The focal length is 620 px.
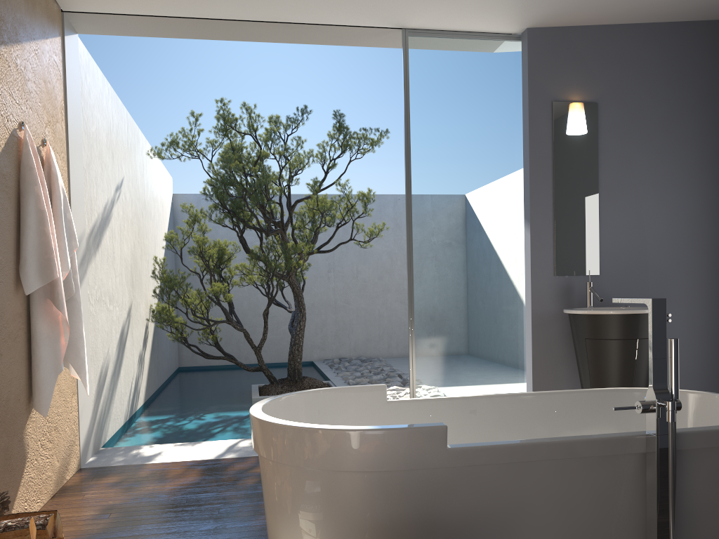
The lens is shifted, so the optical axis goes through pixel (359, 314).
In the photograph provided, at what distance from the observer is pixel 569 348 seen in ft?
15.1

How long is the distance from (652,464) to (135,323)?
5.35m

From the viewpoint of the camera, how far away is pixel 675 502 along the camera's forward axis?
6.94 feet

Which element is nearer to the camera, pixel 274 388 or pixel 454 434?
pixel 454 434

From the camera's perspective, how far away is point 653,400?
78.7 inches

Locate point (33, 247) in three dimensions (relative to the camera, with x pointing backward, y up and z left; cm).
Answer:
(-316, 34, 166)

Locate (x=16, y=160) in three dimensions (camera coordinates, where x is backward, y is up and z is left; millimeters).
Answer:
(-3151, 783, 1740)

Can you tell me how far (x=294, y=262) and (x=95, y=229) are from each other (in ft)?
7.32

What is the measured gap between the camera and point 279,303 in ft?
25.2

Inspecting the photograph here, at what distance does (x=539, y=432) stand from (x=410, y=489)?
1169mm

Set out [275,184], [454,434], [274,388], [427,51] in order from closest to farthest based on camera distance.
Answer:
[454,434], [427,51], [275,184], [274,388]

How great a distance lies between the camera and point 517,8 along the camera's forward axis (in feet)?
13.6

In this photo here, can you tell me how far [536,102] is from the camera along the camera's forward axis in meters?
4.51

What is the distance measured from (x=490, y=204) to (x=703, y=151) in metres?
1.73

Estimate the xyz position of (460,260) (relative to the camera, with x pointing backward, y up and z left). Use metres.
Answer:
(-4.56, 0.40, -0.74)

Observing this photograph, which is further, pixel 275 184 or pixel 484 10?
pixel 275 184

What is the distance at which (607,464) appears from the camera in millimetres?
2049

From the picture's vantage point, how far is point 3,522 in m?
2.04

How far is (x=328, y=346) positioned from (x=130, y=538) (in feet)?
24.5

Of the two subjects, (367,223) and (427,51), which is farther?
(367,223)

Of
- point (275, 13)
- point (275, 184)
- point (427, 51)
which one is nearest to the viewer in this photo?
point (275, 13)

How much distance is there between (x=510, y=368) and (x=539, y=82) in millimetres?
2105

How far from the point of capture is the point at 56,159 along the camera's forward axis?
3819mm
